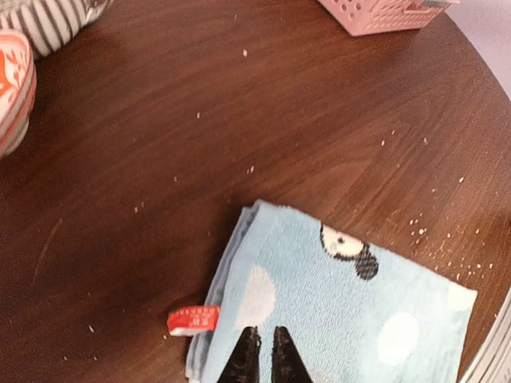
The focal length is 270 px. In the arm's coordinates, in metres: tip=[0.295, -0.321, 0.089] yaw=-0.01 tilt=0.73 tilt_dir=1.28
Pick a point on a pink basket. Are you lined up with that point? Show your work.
Pink basket: pixel (361, 16)
Going straight down, the gripper lands at: (239, 314)
Error right in the picture ≈ 0.113 m
Error up in the picture ≈ 0.276 m
Picture right, in the arm's axes = (cos(yaw), sin(yaw)) = (cos(-0.01), sin(-0.01)) = (1.000, -0.010)
Picture up, in the arm's axes = (-sin(yaw), cos(yaw)) = (0.010, 1.000)
Move = error right × picture right + error up × picture up = 0.113 × (1.000, -0.010) + 0.276 × (0.010, 1.000) = (0.116, 0.275) m
Target = tip + move = (0.295, -0.321) + (0.116, 0.275) = (0.411, -0.046) m
Distance to move = √(0.116² + 0.275²) = 0.298 m
Lined up (within 0.02 m)? 0.298 ≥ 0.02, so no
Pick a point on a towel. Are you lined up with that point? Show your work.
Towel: pixel (368, 315)
Going straight down, the gripper lands at: (239, 314)
Error right in the picture ≈ 0.096 m
Error up in the picture ≈ -0.009 m
Picture right, in the arm's axes = (cos(yaw), sin(yaw)) = (cos(-0.01), sin(-0.01)) = (1.000, -0.010)
Picture up, in the arm's axes = (-sin(yaw), cos(yaw)) = (0.010, 1.000)
Move = error right × picture right + error up × picture up = 0.096 × (1.000, -0.010) + (-0.009) × (0.010, 1.000) = (0.096, -0.010) m
Target = tip + move = (0.295, -0.321) + (0.096, -0.010) = (0.391, -0.331) m
Distance to move = √(0.096² + (-0.010)²) = 0.097 m
Lined up (within 0.02 m)? 0.097 ≥ 0.02, so no
